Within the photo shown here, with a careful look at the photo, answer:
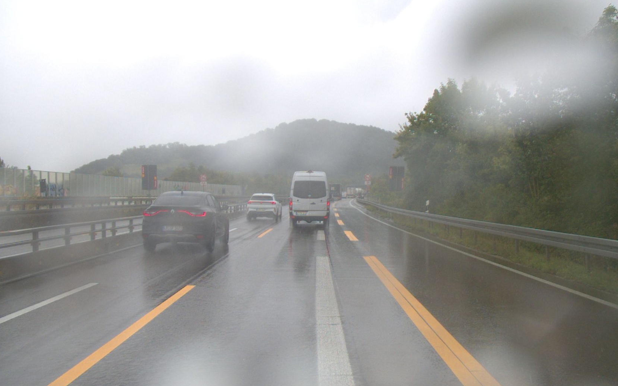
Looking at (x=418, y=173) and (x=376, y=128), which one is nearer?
(x=418, y=173)

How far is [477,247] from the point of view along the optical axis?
59.8 feet

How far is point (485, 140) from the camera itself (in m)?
32.3

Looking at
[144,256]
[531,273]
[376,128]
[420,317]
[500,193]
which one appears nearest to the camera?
[420,317]

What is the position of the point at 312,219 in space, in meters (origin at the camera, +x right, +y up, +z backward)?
(0.20, -1.20, -28.56)

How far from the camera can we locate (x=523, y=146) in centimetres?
2515

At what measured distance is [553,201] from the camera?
2125 cm

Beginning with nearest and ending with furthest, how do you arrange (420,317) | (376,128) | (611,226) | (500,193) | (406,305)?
(420,317)
(406,305)
(611,226)
(500,193)
(376,128)

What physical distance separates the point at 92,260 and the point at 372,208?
148ft

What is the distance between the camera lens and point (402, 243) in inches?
2685

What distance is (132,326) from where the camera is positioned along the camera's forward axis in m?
7.00

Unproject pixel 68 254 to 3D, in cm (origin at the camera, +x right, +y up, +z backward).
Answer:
(-506, -122, -1292)

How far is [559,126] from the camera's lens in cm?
2274

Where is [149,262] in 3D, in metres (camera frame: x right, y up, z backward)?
(-3.77, -1.58, -14.43)

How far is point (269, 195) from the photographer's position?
114 feet

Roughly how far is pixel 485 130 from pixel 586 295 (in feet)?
76.5

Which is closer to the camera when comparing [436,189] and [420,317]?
[420,317]

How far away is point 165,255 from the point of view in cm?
1464

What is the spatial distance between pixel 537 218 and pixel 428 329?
17863mm

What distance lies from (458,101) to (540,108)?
23253mm

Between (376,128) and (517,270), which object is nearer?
(517,270)

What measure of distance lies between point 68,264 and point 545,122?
61.5 feet

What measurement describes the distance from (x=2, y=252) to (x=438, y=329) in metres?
7.27
